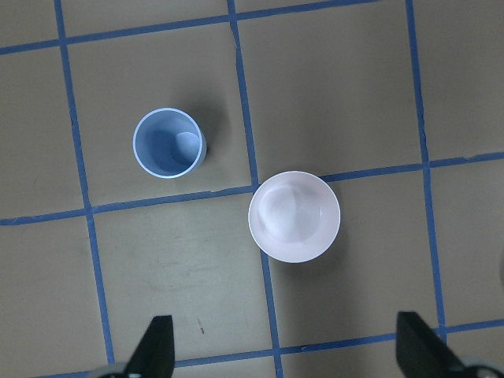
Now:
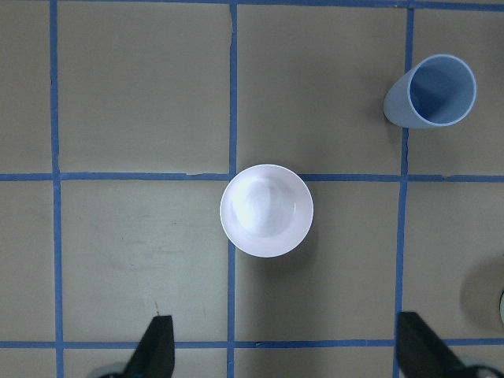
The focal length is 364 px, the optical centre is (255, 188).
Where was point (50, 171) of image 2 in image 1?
[82, 206]
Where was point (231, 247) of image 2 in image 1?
[263, 257]
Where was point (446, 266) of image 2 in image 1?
[482, 247]
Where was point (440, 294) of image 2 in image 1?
[479, 276]
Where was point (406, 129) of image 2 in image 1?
[421, 116]
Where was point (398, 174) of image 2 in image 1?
[420, 162]
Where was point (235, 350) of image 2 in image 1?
[282, 356]
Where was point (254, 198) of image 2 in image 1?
[280, 206]
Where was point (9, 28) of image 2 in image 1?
[27, 78]
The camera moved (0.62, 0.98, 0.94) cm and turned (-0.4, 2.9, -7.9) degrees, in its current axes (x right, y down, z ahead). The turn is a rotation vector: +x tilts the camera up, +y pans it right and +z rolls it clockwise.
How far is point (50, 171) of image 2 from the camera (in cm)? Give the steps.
Same point in image 1: (82, 206)
Lens distortion: small
With the camera's turn undone = (82, 206) rotated by (0.4, -2.9, 7.9) degrees = (58, 178)
Parallax in x = 58 − 50 = 8 px, too small to triangulate
Depth by eye ≈ 49.4 cm
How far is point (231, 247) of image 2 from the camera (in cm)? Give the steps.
Same point in image 1: (263, 257)
Lens distortion: small
With the camera's turn undone = (263, 257) rotated by (0.4, -2.9, 7.9) degrees = (235, 254)
Parallax in y = 254 − 247 = 7 px, too small to triangulate
Depth by eye ≈ 50.9 cm
